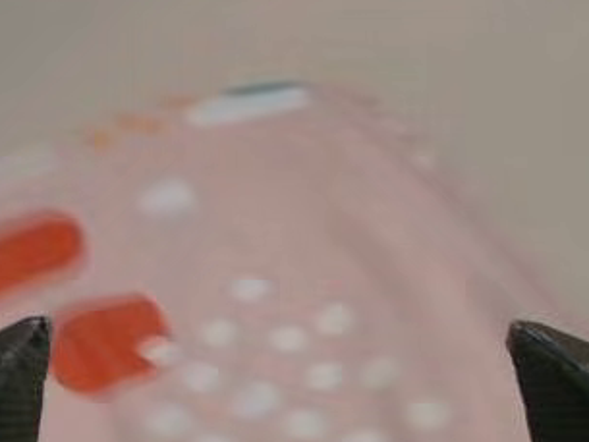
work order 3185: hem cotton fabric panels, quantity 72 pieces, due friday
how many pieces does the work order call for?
72 pieces
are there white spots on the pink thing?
yes, there are
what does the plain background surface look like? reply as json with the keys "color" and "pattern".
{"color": "greyish beige", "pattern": "plain"}
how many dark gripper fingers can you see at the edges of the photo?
two
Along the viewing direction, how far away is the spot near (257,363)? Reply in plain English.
The depth of the spot near (257,363) is 274 millimeters.
